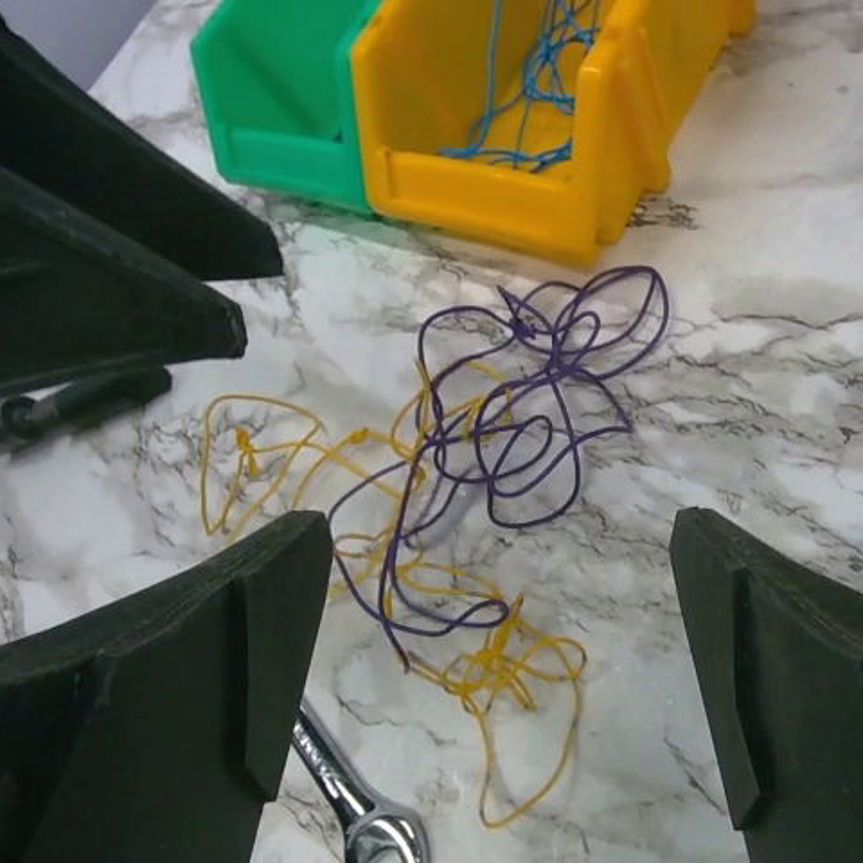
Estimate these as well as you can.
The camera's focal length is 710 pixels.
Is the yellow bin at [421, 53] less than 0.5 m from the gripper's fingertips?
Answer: Yes
